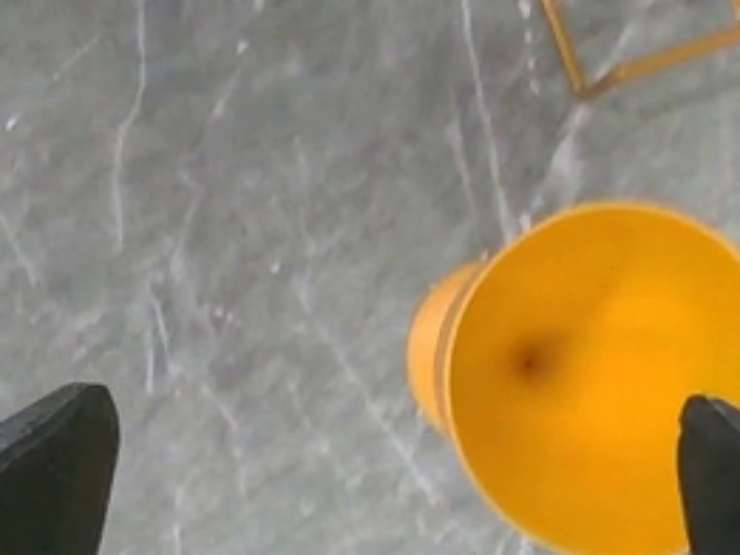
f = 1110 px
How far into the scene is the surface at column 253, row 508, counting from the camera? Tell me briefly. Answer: That's 41.5 cm.
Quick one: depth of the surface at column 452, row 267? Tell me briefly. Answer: Around 41.9 cm.
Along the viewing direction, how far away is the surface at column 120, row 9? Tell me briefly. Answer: Close to 41.9 cm.
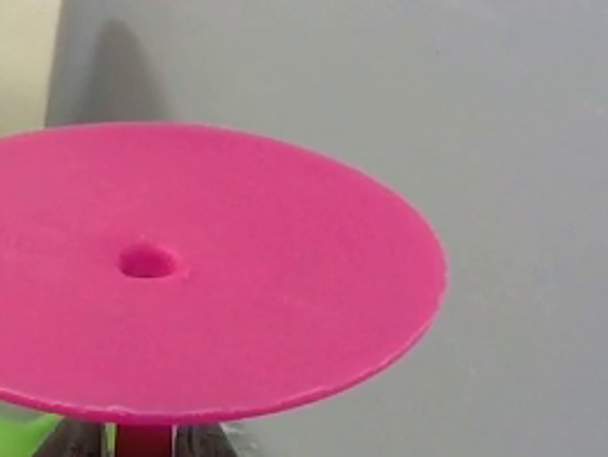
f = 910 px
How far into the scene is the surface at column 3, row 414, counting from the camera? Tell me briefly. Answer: That's 55.4 cm.
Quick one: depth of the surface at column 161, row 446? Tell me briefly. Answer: Around 12.2 cm.
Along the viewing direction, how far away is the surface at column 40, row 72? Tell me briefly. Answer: Close to 53.9 cm.
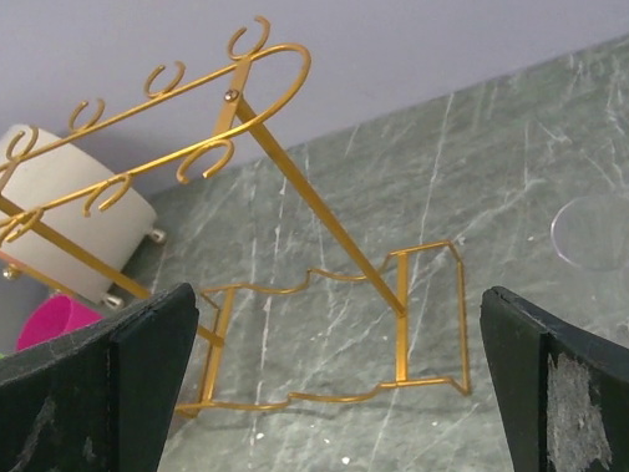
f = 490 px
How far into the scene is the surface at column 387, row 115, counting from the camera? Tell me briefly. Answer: That's 73.1 cm.
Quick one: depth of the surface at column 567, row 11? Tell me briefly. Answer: Around 57.8 cm.
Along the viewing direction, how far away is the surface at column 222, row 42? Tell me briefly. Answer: Close to 66.3 cm.
